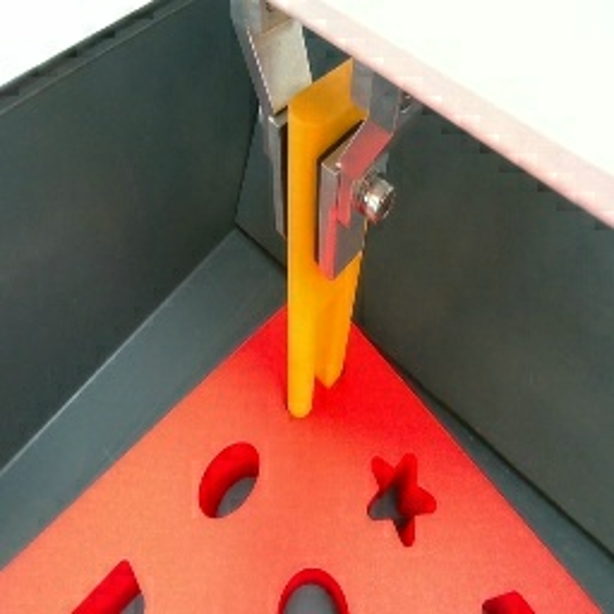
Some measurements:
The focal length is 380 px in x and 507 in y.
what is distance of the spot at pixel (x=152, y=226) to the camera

29.4 cm

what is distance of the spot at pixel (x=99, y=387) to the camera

28.6 cm

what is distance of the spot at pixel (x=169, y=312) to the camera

31.5 cm

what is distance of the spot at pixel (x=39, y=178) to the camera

22.8 cm

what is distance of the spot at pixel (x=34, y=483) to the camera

25.4 cm

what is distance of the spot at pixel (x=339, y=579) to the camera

18.5 cm

